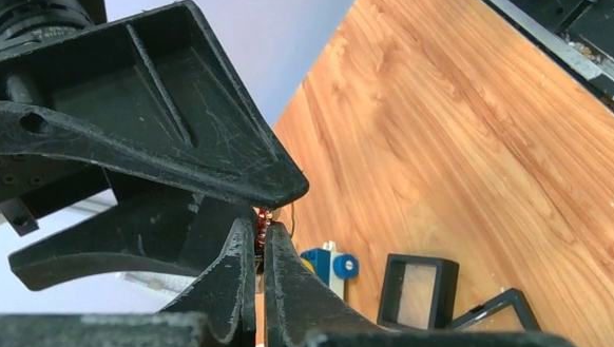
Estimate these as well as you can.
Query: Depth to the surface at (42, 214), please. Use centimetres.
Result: It's about 19 centimeters away.
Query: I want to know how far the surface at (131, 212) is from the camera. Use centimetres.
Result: About 19 centimeters from the camera.
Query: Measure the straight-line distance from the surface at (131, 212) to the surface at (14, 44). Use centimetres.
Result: They're about 8 centimeters apart.
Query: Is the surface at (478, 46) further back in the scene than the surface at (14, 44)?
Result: yes
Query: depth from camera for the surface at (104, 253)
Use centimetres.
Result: Estimated at 18 centimeters.
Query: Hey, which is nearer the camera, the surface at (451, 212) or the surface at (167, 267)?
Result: That's the surface at (167, 267).
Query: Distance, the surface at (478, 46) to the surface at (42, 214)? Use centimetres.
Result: About 41 centimeters, straight-line.
